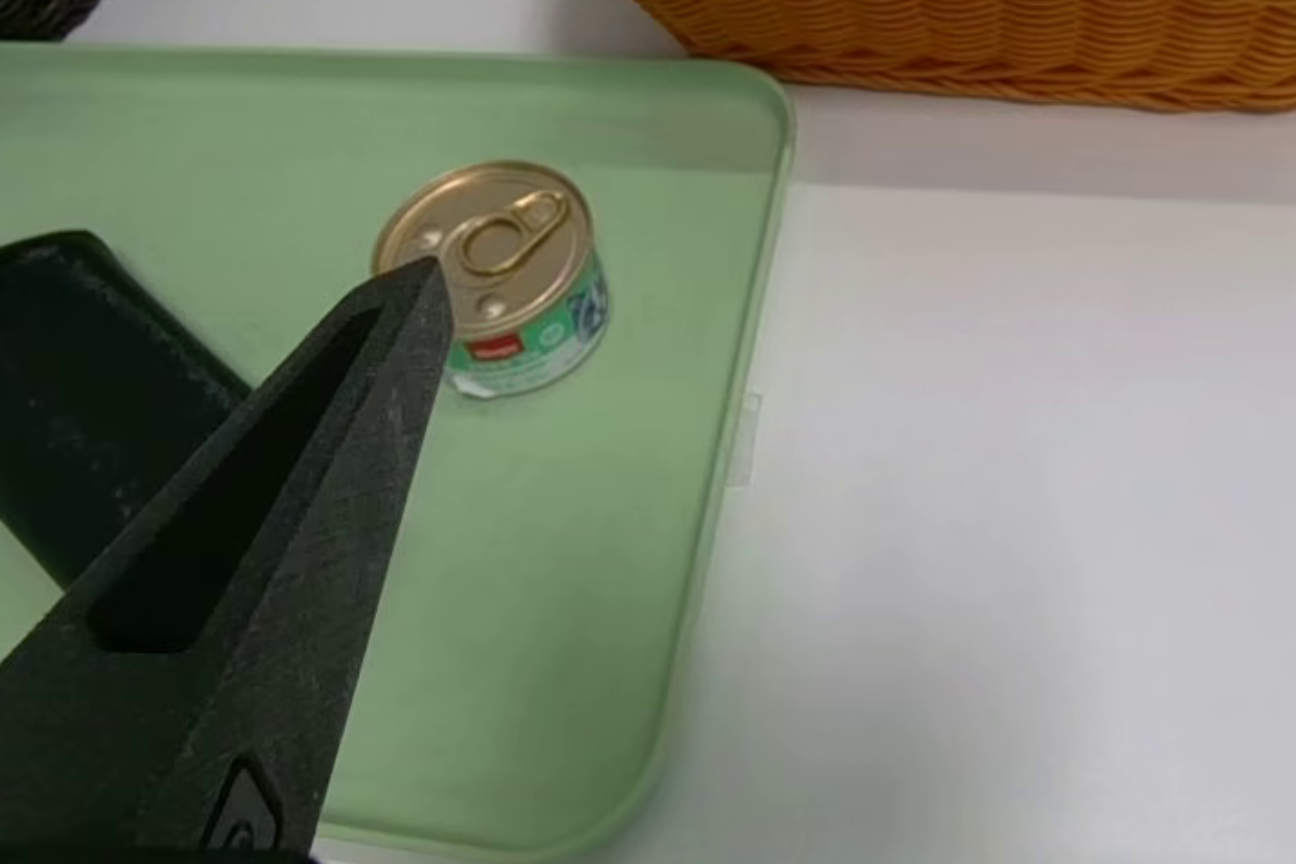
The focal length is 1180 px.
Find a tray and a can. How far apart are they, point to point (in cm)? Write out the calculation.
Tray: pixel (240, 158), depth ≈ 43.1 cm
Can: pixel (498, 216), depth ≈ 35.3 cm
Difference across the image ≈ 11.8 cm
Depth difference = 43.1 - 35.3 = 7.8 cm
Straight-line distance = √(difference across the image² + depth difference²) = √(11.8² + 7.8²) = 14.1 cm
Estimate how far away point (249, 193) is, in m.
0.42
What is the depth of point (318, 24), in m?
0.47
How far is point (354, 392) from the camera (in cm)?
9.6
